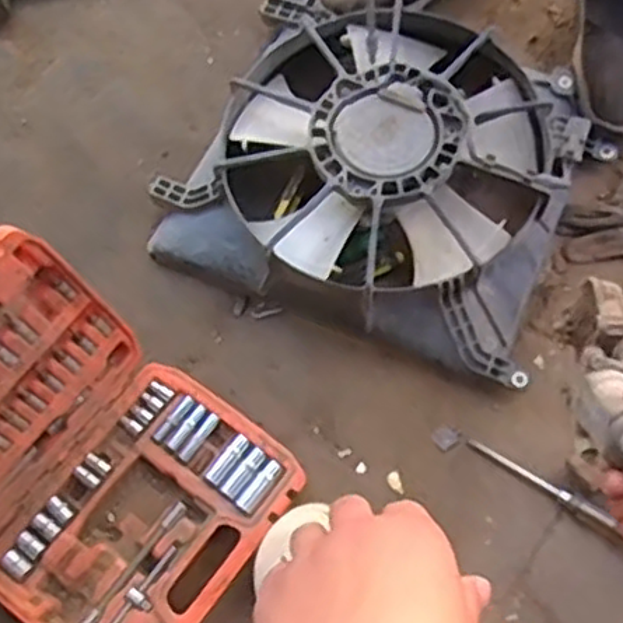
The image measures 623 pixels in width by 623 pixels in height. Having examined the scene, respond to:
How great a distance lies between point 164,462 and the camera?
30.75 inches

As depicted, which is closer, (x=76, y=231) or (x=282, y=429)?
(x=282, y=429)

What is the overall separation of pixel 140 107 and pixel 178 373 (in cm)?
33.3

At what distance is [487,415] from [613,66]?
374 mm

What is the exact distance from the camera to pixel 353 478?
79.0cm

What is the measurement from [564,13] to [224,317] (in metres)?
0.53

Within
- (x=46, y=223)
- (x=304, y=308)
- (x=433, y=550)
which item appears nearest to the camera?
(x=433, y=550)

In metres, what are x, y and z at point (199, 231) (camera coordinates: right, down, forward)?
(-0.111, -0.079, 0.854)

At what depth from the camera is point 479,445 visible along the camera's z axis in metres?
0.79

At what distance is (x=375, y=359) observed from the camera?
82.7 centimetres

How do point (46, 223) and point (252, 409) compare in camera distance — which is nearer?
point (252, 409)

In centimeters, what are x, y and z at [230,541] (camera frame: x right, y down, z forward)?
(-7.1, 20.2, 74.8)

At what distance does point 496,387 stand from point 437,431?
71mm

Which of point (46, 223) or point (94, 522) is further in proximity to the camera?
point (46, 223)

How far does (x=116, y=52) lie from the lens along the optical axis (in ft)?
3.28

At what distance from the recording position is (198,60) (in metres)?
0.98

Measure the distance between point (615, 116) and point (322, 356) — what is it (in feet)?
1.27

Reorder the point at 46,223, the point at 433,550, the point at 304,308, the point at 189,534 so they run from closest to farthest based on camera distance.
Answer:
the point at 433,550, the point at 189,534, the point at 304,308, the point at 46,223

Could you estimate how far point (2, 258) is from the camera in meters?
0.69

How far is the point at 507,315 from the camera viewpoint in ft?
2.67

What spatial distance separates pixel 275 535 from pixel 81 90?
557 millimetres

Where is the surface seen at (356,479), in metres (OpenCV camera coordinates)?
(0.042, 0.157, 0.790)

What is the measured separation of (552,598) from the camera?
73.4cm
